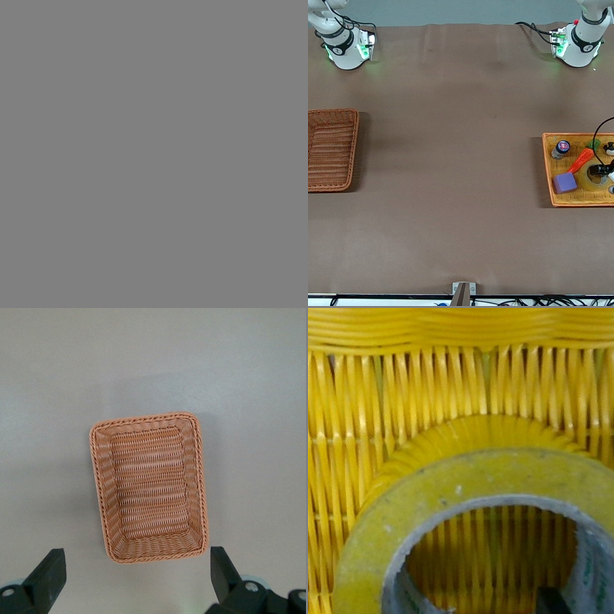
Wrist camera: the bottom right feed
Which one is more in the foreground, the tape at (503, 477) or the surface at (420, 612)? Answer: The tape at (503, 477)
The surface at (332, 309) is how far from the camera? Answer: ~12.6 cm
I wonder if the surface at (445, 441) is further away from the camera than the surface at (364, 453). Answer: No
